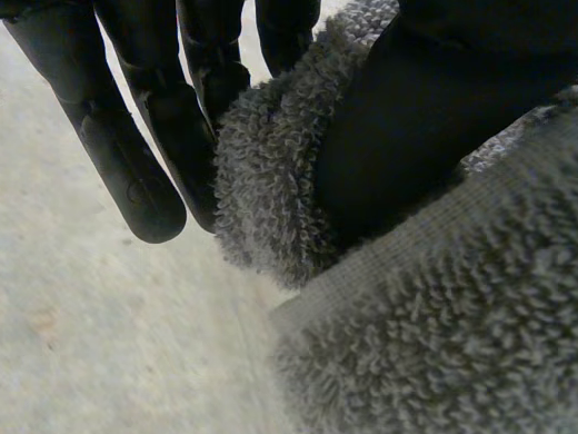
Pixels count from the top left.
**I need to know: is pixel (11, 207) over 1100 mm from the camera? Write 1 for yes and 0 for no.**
0

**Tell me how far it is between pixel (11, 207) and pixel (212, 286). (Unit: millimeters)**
Around 286 mm.

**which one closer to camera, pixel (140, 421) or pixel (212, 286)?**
Pixel (140, 421) is nearer.

